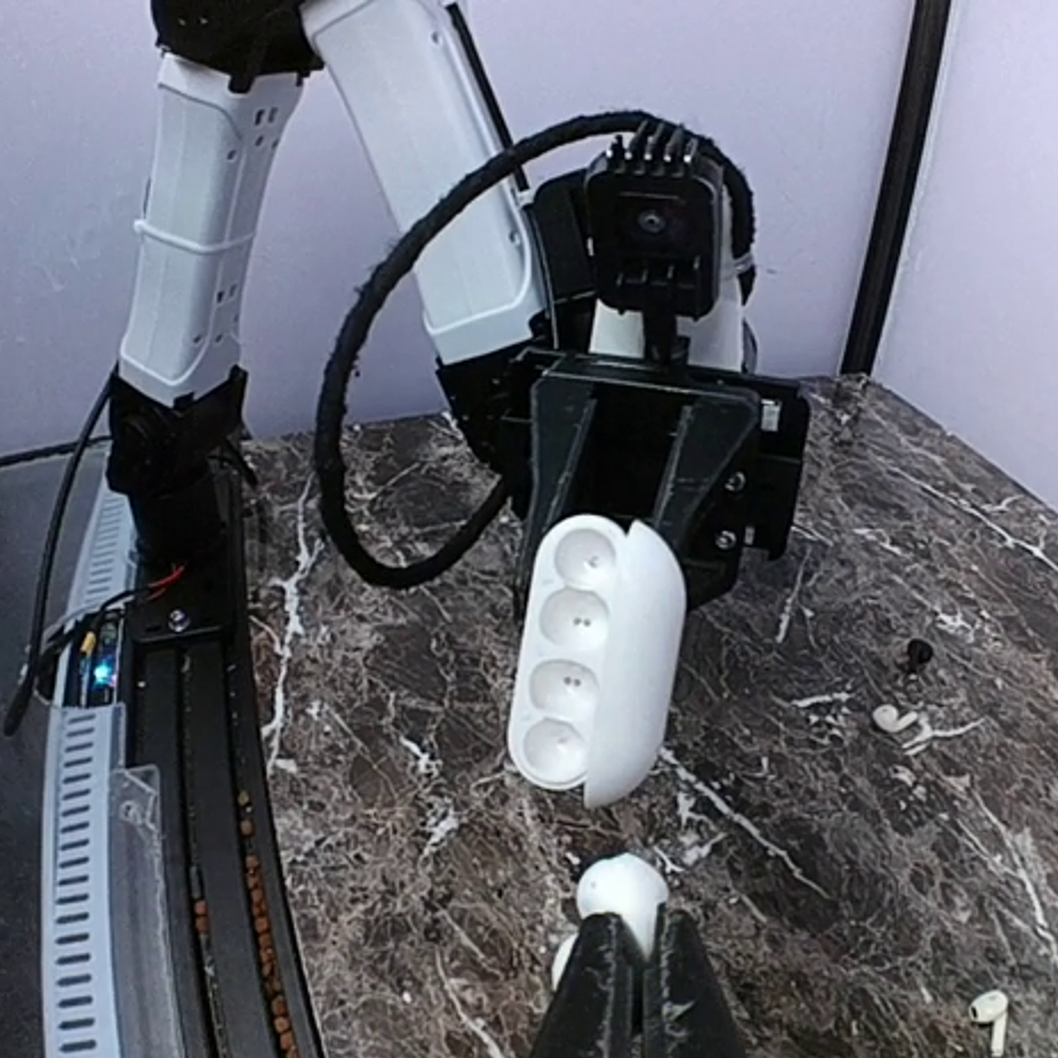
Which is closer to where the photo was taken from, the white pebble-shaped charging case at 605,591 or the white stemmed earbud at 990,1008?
The white pebble-shaped charging case is closer.

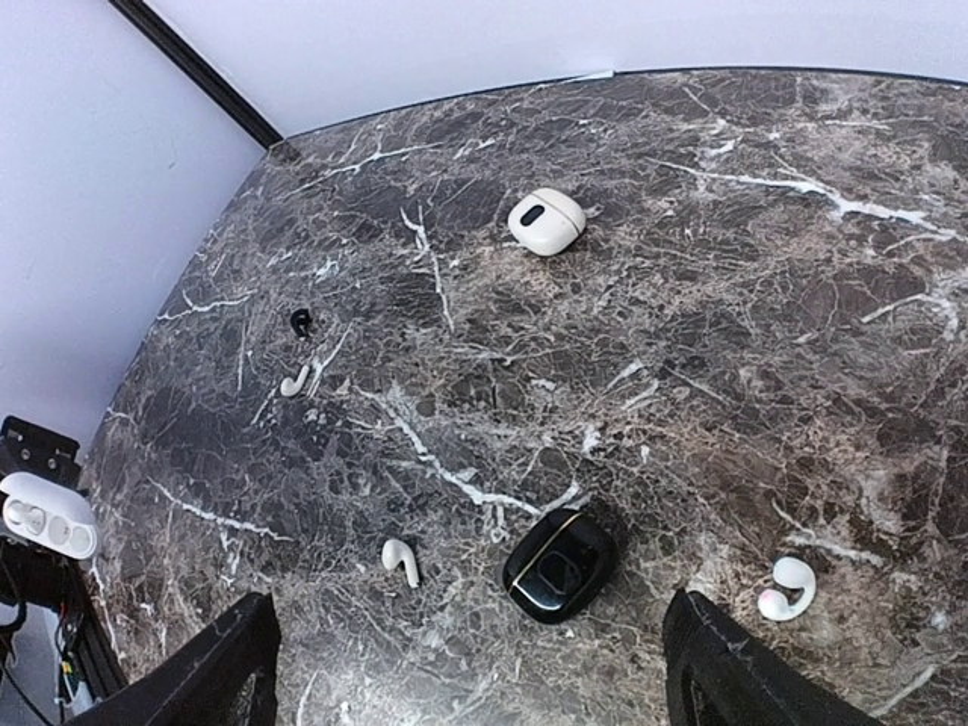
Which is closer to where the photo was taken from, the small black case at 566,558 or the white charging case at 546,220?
The small black case is closer.

